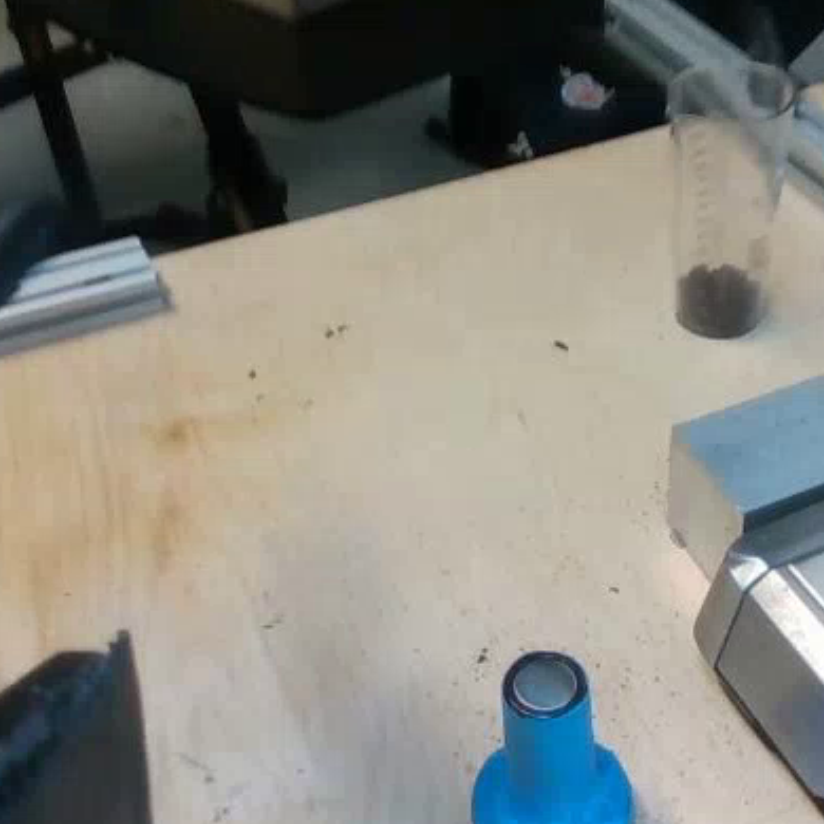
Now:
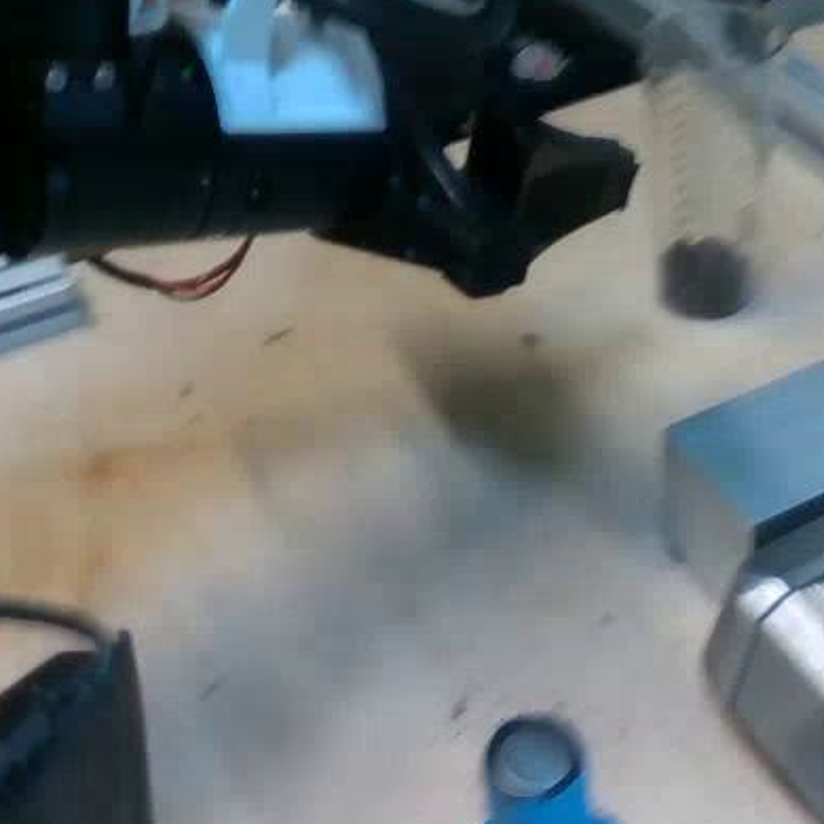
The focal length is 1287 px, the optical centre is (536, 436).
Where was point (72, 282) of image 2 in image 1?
[156, 272]
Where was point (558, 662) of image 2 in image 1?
[569, 622]
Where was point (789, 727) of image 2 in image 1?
[763, 682]
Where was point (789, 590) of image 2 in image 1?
[768, 568]
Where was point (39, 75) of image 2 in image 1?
moved
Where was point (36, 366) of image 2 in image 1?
[121, 342]
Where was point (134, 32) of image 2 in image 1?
moved
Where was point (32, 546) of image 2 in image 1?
[115, 497]
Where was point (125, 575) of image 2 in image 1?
[196, 527]
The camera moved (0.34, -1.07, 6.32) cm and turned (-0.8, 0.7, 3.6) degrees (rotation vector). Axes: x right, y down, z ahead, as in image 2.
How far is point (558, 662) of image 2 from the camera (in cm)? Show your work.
Same point in image 1: (569, 622)
Lens distortion: small
Without the rotation = (569, 622) rotated by (0.8, -0.7, -3.6) degrees = (564, 602)
Disparity in y = 602 - 662 = -60 px
Pixels from centre = 602 - 436 = 166 px
Depth = (focal length · move down - pixels from centre · move ahead) / disparity = (1287 · (-1.07) - 166 · 6.32) / (-60) = (-1377.09 - 1049.12) / (-60) = -2426.21 / (-60) = 40.4 cm
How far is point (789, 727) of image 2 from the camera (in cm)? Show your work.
Same point in image 1: (763, 682)
Lens distortion: small
Without the rotation = (763, 682) rotated by (0.8, -0.7, -3.6) degrees = (761, 649)
Disparity in y = 649 - 727 = -78 px
Pixels from centre = 649 - 436 = 213 px
Depth = (focal length · move down - pixels from centre · move ahead) / disparity = (1287 · (-1.07) - 213 · 6.32) / (-78) = (-1377.09 - 1346.16) / (-78) = -2723.25 / (-78) = 34.9 cm
